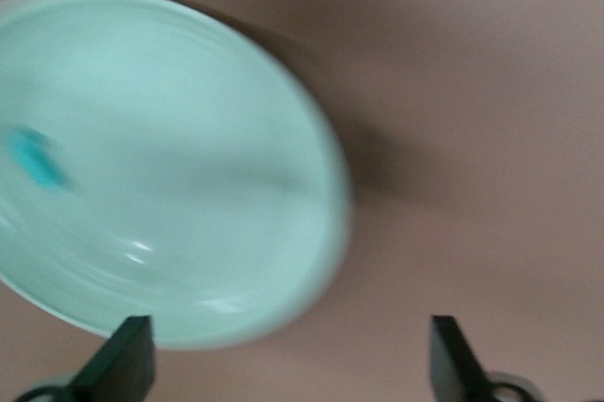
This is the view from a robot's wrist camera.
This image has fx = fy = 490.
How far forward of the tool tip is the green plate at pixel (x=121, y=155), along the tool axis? Roughly 3.4 in.
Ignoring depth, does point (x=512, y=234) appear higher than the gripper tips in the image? Yes.
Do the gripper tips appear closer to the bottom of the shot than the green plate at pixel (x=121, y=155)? Yes.
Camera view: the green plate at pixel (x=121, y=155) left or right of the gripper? Left.
